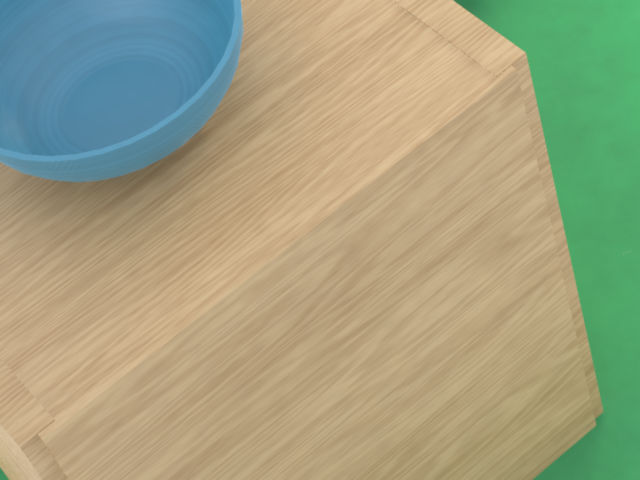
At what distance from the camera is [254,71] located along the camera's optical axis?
2.818 ft

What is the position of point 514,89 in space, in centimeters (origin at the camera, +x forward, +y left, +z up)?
(83.0, -8.5, 6.6)

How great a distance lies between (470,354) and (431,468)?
73 mm

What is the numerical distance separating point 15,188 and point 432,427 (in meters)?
0.245

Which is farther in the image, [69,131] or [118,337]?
[69,131]

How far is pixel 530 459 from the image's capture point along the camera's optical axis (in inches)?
40.45

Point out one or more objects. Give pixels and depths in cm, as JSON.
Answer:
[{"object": "bowl", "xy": [110, 81], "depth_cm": 87.1}]

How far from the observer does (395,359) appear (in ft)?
2.921

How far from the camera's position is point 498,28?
49.23 inches

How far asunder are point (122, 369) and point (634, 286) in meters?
0.422

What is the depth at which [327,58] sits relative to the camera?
0.853 m

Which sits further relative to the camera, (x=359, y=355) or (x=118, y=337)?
(x=359, y=355)

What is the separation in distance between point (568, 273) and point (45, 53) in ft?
0.925

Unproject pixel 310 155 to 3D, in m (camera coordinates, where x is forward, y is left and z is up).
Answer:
(0.821, 0.004, 0.037)

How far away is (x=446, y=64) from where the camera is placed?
2.737 ft

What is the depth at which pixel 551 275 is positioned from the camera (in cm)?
93.6

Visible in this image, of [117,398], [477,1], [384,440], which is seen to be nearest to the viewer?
[117,398]

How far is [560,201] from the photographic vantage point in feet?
3.781
